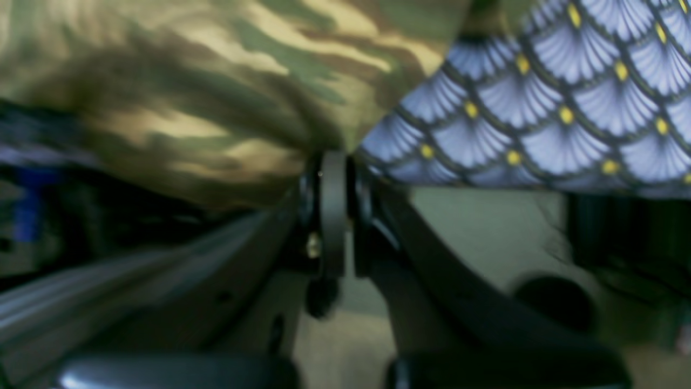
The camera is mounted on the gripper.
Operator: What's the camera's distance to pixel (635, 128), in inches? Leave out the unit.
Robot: 4.8
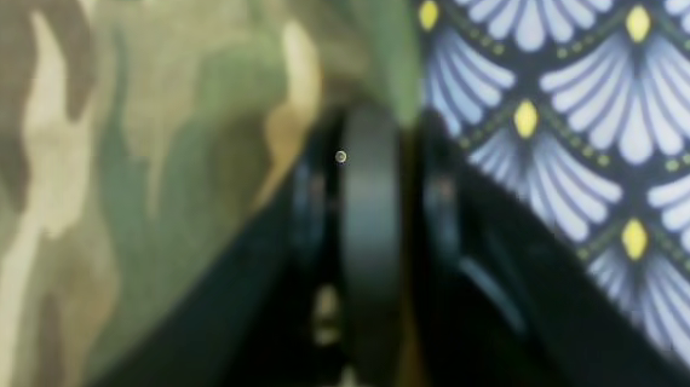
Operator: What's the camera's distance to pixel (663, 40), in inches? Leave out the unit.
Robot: 4.4
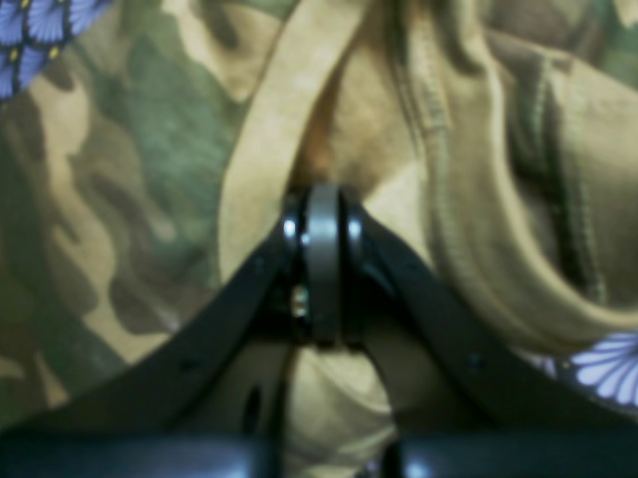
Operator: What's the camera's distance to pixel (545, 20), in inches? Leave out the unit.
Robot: 4.0
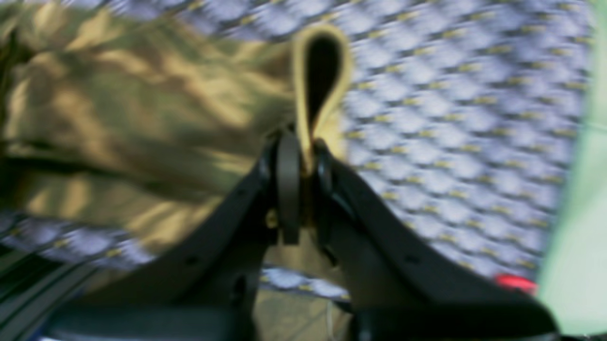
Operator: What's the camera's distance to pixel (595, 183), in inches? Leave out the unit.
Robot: 8.9
